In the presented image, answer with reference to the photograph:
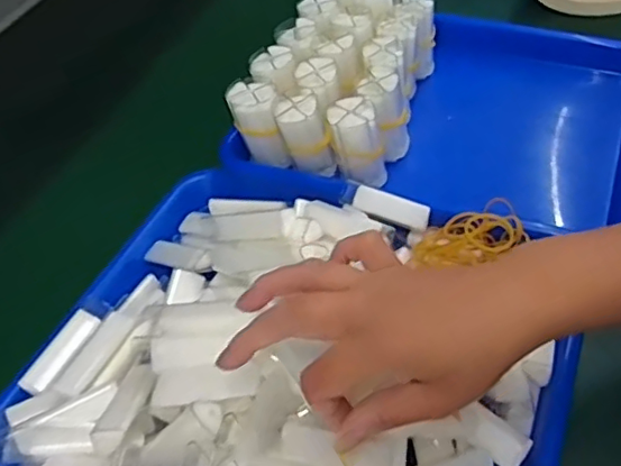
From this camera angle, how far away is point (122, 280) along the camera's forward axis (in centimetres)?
48.8

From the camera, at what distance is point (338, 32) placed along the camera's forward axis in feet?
1.696

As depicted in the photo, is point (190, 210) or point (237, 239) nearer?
point (237, 239)

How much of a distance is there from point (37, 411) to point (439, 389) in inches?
10.05

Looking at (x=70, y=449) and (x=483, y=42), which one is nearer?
(x=70, y=449)

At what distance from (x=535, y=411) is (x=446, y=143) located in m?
0.330

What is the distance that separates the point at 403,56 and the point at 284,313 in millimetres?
268

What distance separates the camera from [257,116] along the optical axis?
1.584ft

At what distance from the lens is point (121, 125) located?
2.497 feet

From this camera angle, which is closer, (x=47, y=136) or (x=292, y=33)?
(x=292, y=33)

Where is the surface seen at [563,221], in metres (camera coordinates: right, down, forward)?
(0.268, -0.011, 0.622)

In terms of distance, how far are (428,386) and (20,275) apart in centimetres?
51.7

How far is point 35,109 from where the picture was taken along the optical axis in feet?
2.438

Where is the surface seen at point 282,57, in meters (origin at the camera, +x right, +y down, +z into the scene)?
(-0.019, -0.141, 0.504)

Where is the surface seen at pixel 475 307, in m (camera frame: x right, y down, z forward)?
(0.082, 0.036, 0.299)

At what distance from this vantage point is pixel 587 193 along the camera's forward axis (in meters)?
0.598

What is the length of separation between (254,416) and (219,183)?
220 millimetres

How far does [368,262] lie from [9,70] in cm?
55.1

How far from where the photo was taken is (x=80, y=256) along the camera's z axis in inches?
28.40

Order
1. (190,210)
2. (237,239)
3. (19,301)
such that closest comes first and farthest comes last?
(237,239), (190,210), (19,301)

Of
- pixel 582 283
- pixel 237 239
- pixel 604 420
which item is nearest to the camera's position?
pixel 582 283

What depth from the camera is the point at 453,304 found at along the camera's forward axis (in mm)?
300

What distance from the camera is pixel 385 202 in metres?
0.444
